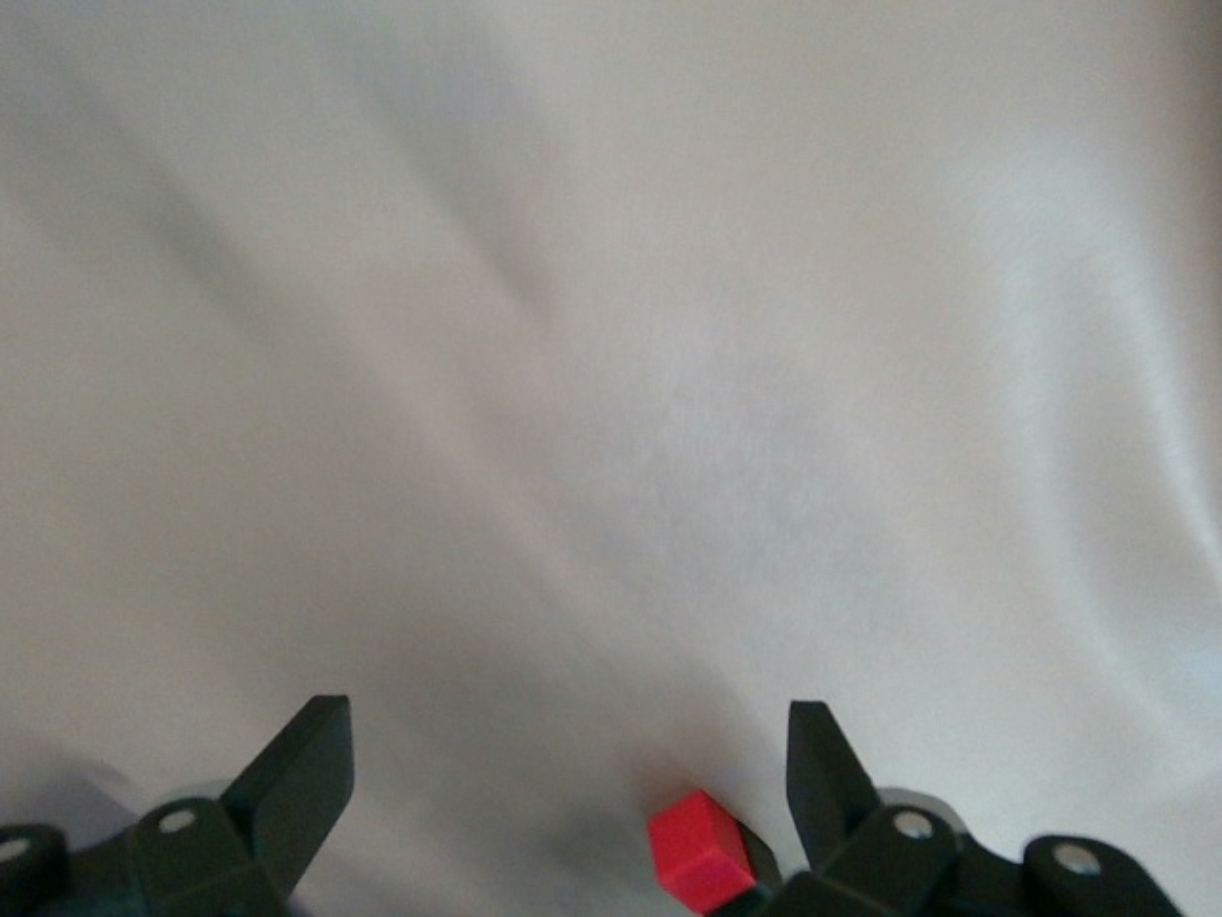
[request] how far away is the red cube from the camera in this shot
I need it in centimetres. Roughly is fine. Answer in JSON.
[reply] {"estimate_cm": 33}
